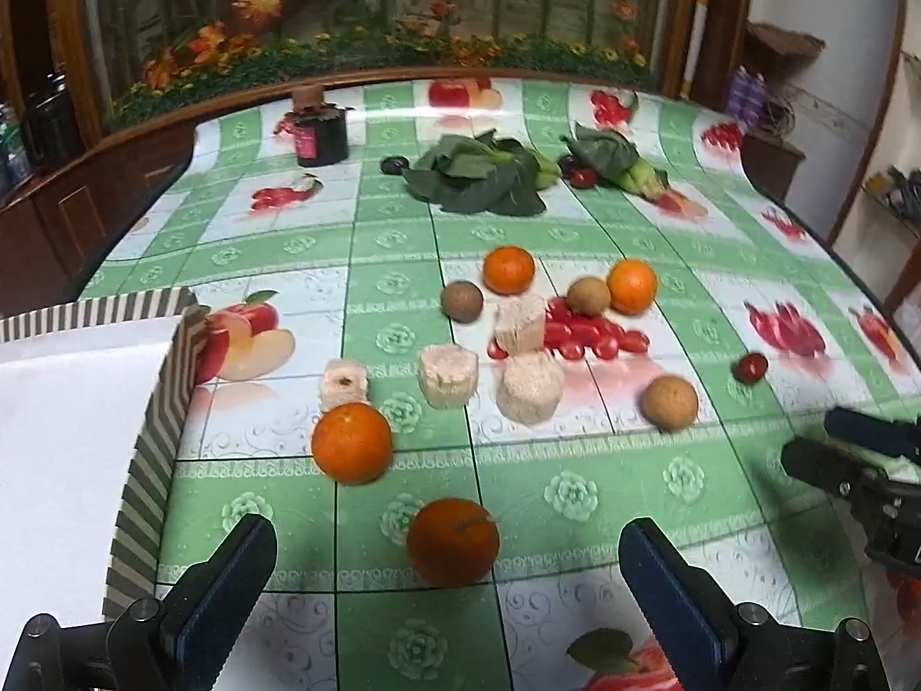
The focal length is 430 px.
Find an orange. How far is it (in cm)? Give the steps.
Pixel: (353, 444)
Endpoints: (351, 402), (351, 483)
Size in the image = 483 - 402 = 81 px
Real size ≈ 3.1 cm
Depth = focal length · real size / size in the image = 430 · 3.1 / 81 = 16.5 cm
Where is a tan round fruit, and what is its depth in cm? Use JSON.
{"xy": [668, 402], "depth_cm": 17.9}
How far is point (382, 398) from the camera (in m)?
0.200
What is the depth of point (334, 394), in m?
0.173
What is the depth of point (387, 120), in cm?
43.5
